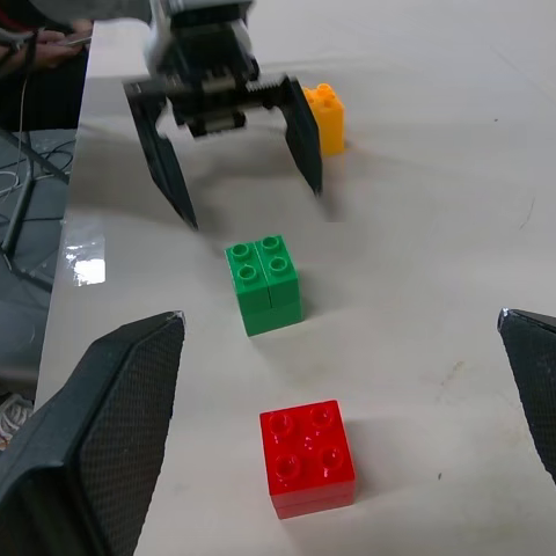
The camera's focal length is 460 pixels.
Does the red cube at pixel (307,456) come in narrower than 0.04 m?
A: Yes
B: No
Answer: A: Yes
Which way, up or down in the image, would the yellow-orange cube at pixel (326,115) have to slide to end up at the red cube at pixel (307,456)?
A: down
B: up
Answer: A: down
From the camera's point of view, does the yellow-orange cube at pixel (326,115) need to move closer or farther to get to the red cube at pixel (307,456)?
A: closer
B: farther
Answer: A: closer
